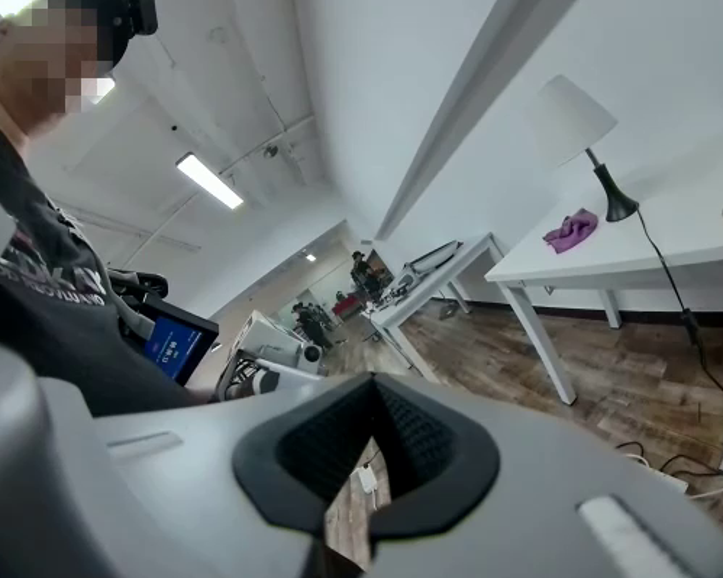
Input: distance camera the point at x=365, y=186
a. 1171mm b. 2338mm
Output: b
Input: Estimate the distance between the camera and the point at x=558, y=406.
a. 192mm b. 100mm c. 714mm d. 370mm
Output: c
Input: quick q: the point at x=557, y=200 under 1400mm from the cam?
a. No b. Yes
Output: b
Input: Depth-wise, the point at x=548, y=126 or the point at x=245, y=251: which comes first?
a. the point at x=548, y=126 b. the point at x=245, y=251
Output: a
Input: Is the point at x=507, y=138 or is the point at x=178, y=257 the farther one from the camera?
a. the point at x=178, y=257 b. the point at x=507, y=138
Output: a
Input: Estimate the real-world distance between the point at x=558, y=406 and the point at x=557, y=200.
a. 653mm b. 945mm
Output: b
